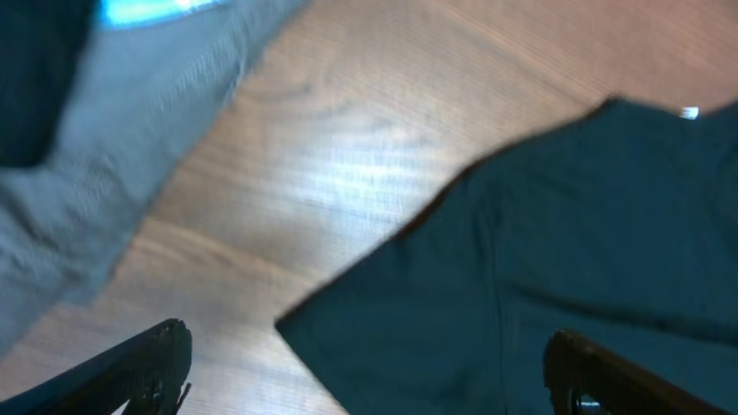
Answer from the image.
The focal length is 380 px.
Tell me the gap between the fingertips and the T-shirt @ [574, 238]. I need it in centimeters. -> 28.7 centimeters
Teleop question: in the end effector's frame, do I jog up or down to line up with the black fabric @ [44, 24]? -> Up
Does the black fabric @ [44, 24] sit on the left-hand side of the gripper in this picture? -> Yes
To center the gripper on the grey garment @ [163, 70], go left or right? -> Left
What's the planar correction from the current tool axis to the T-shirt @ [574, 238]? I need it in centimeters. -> 17.6 centimeters to the right and 9.2 centimeters down
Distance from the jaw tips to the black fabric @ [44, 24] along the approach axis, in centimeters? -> 9.0 centimeters
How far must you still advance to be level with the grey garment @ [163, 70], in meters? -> 0.122 meters
